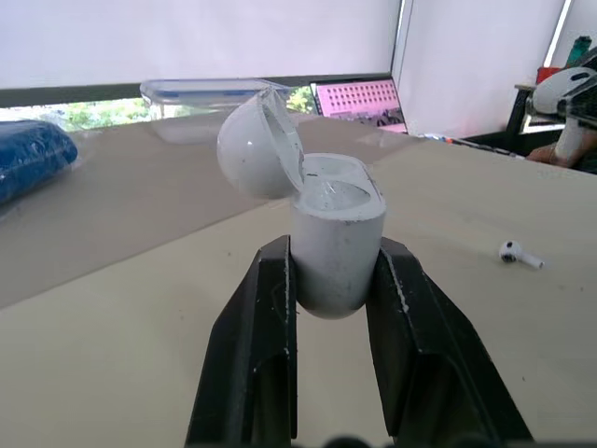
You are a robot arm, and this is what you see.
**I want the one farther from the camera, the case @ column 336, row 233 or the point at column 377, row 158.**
the point at column 377, row 158

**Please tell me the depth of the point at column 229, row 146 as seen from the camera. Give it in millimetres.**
68 mm

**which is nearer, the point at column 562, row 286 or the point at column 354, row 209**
the point at column 354, row 209

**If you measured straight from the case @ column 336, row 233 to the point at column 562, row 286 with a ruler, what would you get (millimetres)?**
249 mm

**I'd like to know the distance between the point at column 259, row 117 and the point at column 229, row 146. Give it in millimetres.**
8 mm

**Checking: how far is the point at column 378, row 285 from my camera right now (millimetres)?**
80 mm

